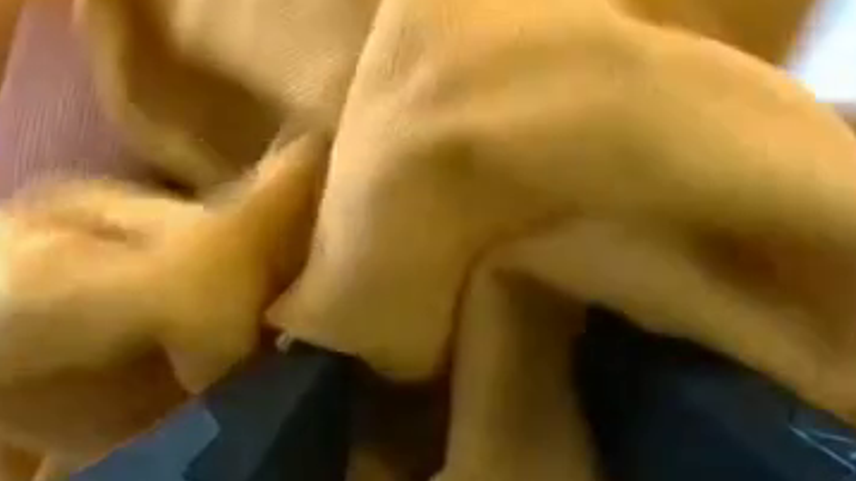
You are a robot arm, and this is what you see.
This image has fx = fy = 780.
Q: How far are the pincers' tips from the crumpled mustard-orange cloth towel @ column 589, row 214 (inches)?
A: That's about 1.4 in.
